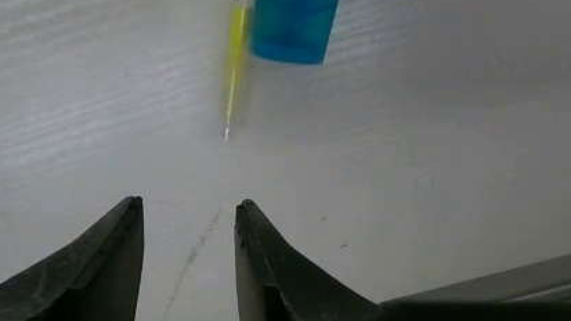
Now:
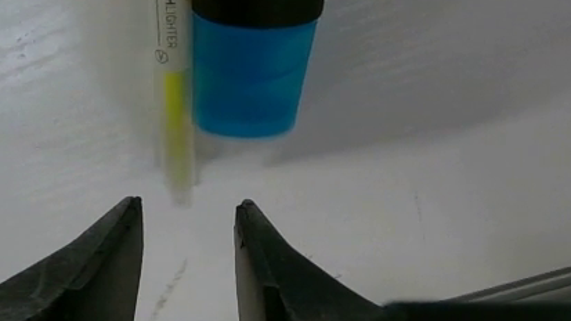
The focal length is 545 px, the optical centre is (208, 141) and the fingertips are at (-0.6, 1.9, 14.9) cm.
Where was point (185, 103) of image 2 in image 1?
[245, 38]
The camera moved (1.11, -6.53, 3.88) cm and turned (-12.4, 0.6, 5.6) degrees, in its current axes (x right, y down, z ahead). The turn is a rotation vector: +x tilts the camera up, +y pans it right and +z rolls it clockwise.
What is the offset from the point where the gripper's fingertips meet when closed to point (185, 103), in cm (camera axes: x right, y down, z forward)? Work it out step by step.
Match in image 1: (245, 38)
Lens distortion: small
Corrected for the turn = (245, 38) rotated by (12.4, -0.6, -5.6) degrees = (225, -94)
Shift in y = -94 - 103 = -197 px
Pixels from centre = -94 - 141 = -235 px
Depth = (focal length × move down - pixels from centre × move ahead) / shift = (545 × (-6.53) - (-235) × 3.88) / (-197) = (-3558.85 - (-911.8)) / (-197) = -2647.05 / (-197) = 13.4 cm
Right of the camera = (x - centre x) × depth / focal length = (185 - 208) × 13.4 / 545 = -0.6 cm
Down from the camera = (y - centre y) × depth / focal length = (103 - 141) × 13.4 / 545 = -0.9 cm
Offset = (right, down, depth) - fingertips = (-0.6, -0.9, 13.4) - (-0.6, 1.9, 14.9) = (0.0, -2.8, -1.5) cm
If I closed now, would that point be between the fingertips? no
